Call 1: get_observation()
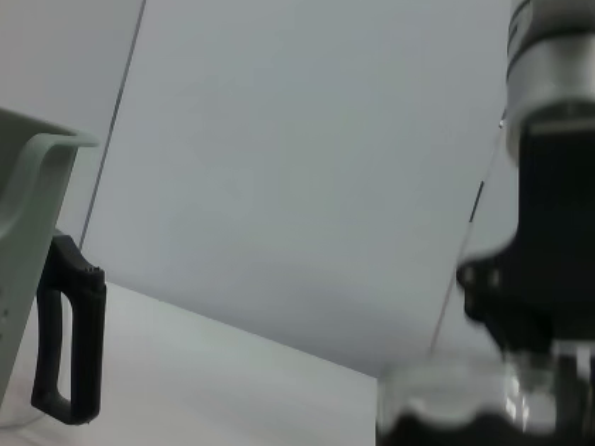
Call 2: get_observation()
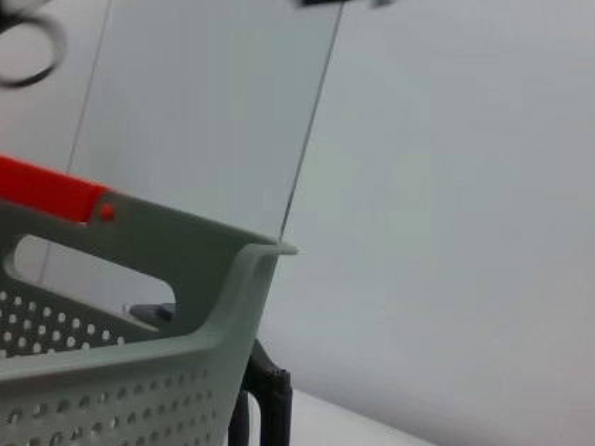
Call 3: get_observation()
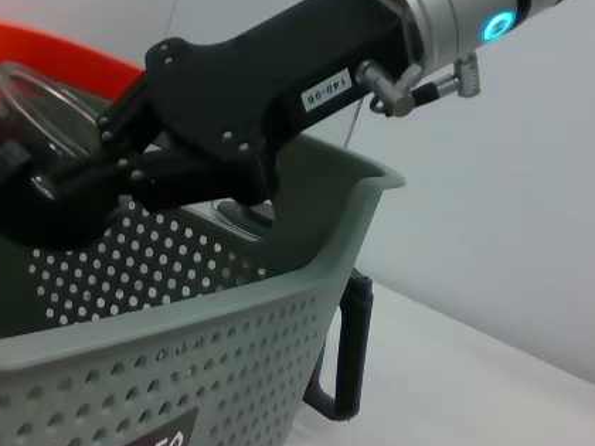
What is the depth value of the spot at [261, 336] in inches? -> 12.5 inches
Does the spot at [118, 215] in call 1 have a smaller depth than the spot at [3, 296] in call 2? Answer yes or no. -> no
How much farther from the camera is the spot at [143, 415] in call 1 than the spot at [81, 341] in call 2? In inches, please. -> 5.5 inches
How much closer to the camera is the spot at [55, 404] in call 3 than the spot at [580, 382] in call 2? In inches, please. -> 25.2 inches
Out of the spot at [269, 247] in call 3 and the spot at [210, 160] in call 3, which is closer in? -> the spot at [210, 160] in call 3
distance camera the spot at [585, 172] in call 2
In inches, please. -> 33.9 inches
